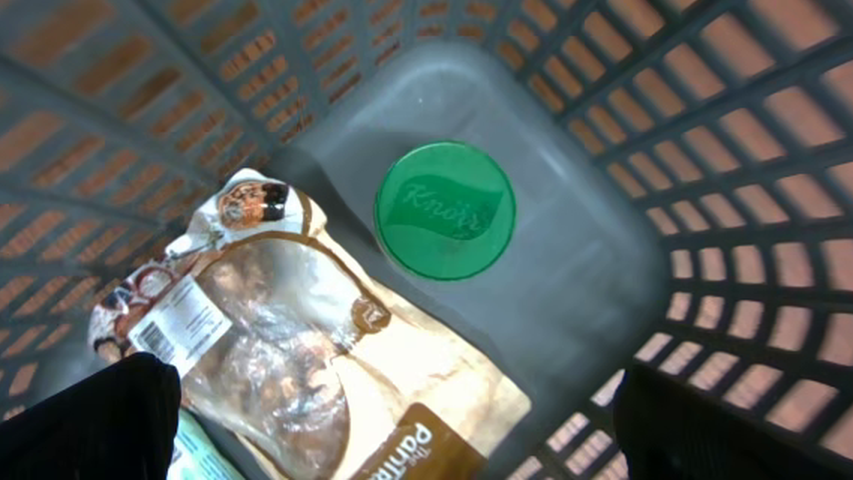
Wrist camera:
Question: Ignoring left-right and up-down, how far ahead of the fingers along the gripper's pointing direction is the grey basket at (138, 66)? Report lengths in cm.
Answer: 8.8

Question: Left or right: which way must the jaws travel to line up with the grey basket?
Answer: left

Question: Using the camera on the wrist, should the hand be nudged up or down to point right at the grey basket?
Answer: up

